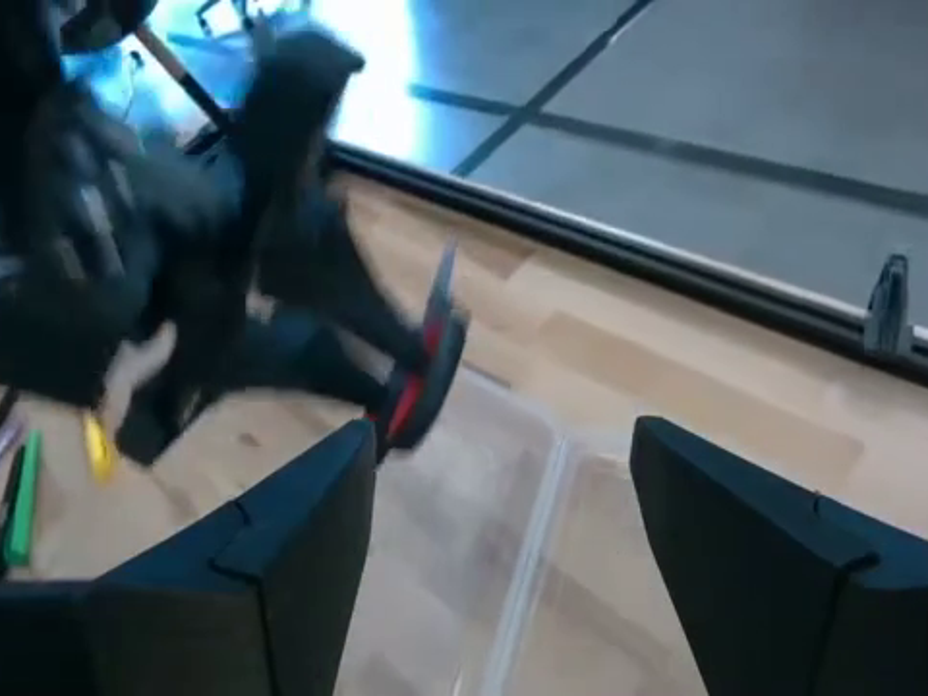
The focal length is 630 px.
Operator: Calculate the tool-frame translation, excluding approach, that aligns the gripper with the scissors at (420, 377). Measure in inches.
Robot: Left: 1.0 inches, down: 1.6 inches.
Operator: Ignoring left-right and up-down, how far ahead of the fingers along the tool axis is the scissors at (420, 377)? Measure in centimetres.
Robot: 12.7 centimetres.
